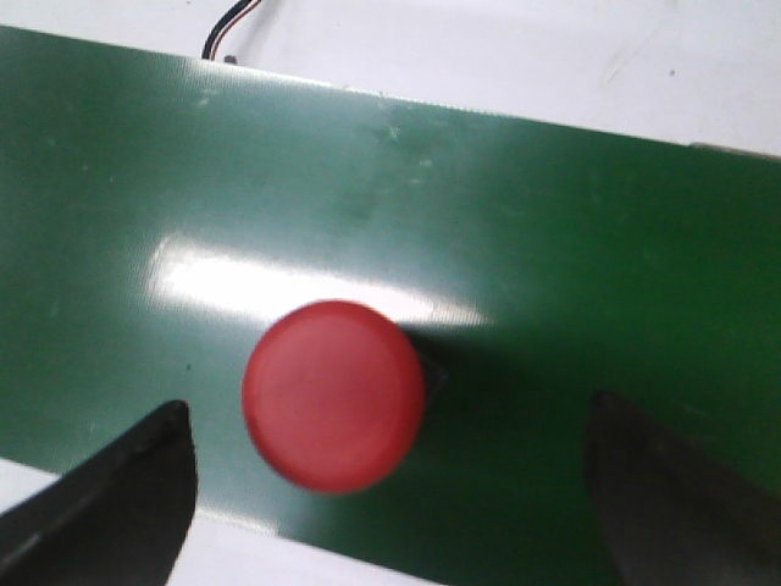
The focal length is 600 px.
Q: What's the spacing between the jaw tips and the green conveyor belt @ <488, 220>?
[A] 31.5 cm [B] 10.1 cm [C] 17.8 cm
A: [B] 10.1 cm
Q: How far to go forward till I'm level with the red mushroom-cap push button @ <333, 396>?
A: 0.6 cm
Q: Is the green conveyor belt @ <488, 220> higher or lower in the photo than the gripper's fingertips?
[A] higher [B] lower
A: [A] higher
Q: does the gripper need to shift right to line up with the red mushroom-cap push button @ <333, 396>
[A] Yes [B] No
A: [B] No
